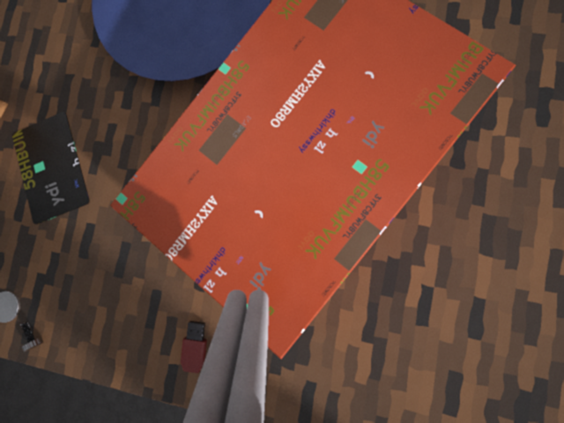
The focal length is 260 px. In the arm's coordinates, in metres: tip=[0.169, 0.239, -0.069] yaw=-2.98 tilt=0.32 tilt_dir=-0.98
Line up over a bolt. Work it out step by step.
Bolt: at (30, 337)
Where the gripper would land: (261, 298)
Offset right in the picture: about -0.196 m
Offset up in the picture: about -0.055 m
Picture right, in the arm's axes = (cos(yaw), sin(yaw)) = (cos(-2.98), sin(-2.98)) = (-0.987, -0.161)
Picture up, in the arm's axes = (-sin(yaw), cos(yaw)) = (0.161, -0.987)
Move = offset right * picture right + offset up * picture up = -0.196 * (-0.987, -0.161) + (-0.055) * (0.161, -0.987) = (0.185, 0.086) m
New position = tip + move = (0.169, 0.239) + (0.185, 0.086) = (0.354, 0.325) m
Length of the move = sqrt(0.185^2 + 0.086^2) = 0.204 m
Already lined up (within 0.02 m)? 0.204 >= 0.02, so no
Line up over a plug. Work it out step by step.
Plug: at (194, 347)
Where the gripper would land: (261, 298)
Offset right in the picture: about -0.060 m
Offset up in the picture: about -0.054 m
Picture right, in the arm's axes = (cos(yaw), sin(yaw)) = (cos(-2.98), sin(-2.98)) = (-0.987, -0.161)
Picture up, in the arm's axes = (-sin(yaw), cos(yaw)) = (0.161, -0.987)
Move = offset right * picture right + offset up * picture up = -0.060 * (-0.987, -0.161) + (-0.054) * (0.161, -0.987) = (0.051, 0.063) m
New position = tip + move = (0.169, 0.239) + (0.051, 0.063) = (0.220, 0.302) m
Length of the move = sqrt(0.051^2 + 0.063^2) = 0.081 m
Already lined up (within 0.02 m)? 0.081 >= 0.02, so no
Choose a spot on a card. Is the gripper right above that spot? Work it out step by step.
Card: at (50, 168)
Where the gripper would land: (261, 298)
Offset right in the picture: about -0.198 m
Offset up in the picture: about 0.082 m
Picture right, in the arm's axes = (cos(yaw), sin(yaw)) = (cos(-2.98), sin(-2.98)) = (-0.987, -0.161)
Picture up, in the arm's axes = (-sin(yaw), cos(yaw)) = (0.161, -0.987)
Move = offset right * picture right + offset up * picture up = -0.198 * (-0.987, -0.161) + 0.082 * (0.161, -0.987) = (0.209, -0.049) m
New position = tip + move = (0.169, 0.239) + (0.209, -0.049) = (0.378, 0.190) m
Length of the move = sqrt(0.209^2 + (-0.049)^2) = 0.215 m
Lined up (within 0.02 m)? 0.215 >= 0.02, so no
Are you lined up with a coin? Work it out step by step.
Coin: at (9, 306)
Where the gripper would land: (261, 298)
Offset right in the picture: about -0.224 m
Offset up in the picture: about -0.033 m
Picture right, in the arm's axes = (cos(yaw), sin(yaw)) = (cos(-2.98), sin(-2.98)) = (-0.987, -0.161)
Picture up, in the arm's axes = (-sin(yaw), cos(yaw)) = (0.161, -0.987)
Move = offset right * picture right + offset up * picture up = -0.224 * (-0.987, -0.161) + (-0.033) * (0.161, -0.987) = (0.216, 0.069) m
New position = tip + move = (0.169, 0.239) + (0.216, 0.069) = (0.385, 0.308) m
Length of the move = sqrt(0.216^2 + 0.069^2) = 0.227 m
Lined up (within 0.02 m)? 0.227 >= 0.02, so no
